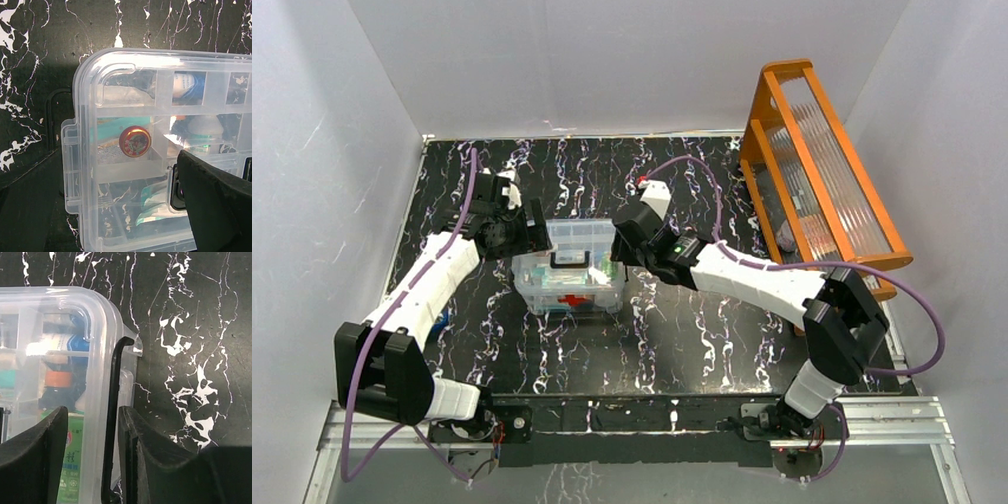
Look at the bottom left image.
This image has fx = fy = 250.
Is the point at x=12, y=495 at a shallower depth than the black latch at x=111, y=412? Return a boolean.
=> True
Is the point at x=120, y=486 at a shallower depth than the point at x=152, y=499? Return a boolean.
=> False
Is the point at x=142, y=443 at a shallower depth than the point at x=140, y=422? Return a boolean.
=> True
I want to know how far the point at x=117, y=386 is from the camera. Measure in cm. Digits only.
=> 15.3
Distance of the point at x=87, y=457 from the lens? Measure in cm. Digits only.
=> 15.1
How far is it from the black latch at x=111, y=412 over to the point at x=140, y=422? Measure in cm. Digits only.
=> 4.2
